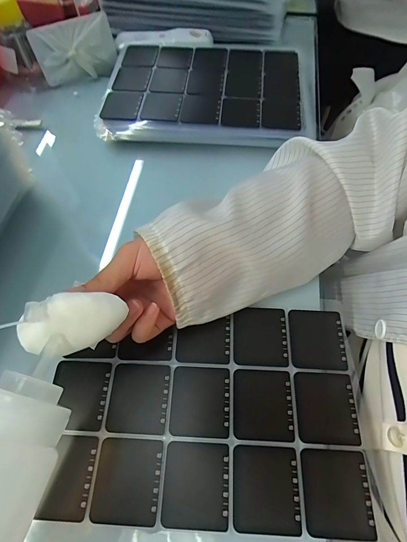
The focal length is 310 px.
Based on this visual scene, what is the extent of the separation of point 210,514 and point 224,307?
0.155 m

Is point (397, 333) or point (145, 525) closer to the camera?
point (145, 525)

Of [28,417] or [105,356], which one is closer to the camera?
[28,417]

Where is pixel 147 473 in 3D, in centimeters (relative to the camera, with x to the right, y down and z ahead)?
(-4.3, 15.7, 24.3)

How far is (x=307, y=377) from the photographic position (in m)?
0.277

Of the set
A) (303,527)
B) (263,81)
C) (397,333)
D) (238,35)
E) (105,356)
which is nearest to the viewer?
(303,527)

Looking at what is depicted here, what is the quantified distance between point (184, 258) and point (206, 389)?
120 millimetres

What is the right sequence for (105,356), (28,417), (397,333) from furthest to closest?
(105,356) → (397,333) → (28,417)

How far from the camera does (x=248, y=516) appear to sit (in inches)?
9.06

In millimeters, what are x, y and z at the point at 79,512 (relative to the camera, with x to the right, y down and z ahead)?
(-92, 179, 232)

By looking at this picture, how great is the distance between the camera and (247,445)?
0.825 feet

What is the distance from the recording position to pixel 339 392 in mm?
270

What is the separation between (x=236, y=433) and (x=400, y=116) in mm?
304

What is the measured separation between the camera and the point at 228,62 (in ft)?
1.550

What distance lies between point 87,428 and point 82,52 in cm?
51.1

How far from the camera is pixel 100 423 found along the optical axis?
0.853 feet

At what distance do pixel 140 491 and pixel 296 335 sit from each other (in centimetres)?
18.2

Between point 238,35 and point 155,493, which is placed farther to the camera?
point 238,35

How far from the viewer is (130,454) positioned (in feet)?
0.820

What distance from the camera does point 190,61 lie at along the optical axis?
47.4cm

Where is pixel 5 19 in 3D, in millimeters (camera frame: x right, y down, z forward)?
(-273, -348, 433)

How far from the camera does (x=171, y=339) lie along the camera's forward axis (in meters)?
0.294

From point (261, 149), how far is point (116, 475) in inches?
14.98
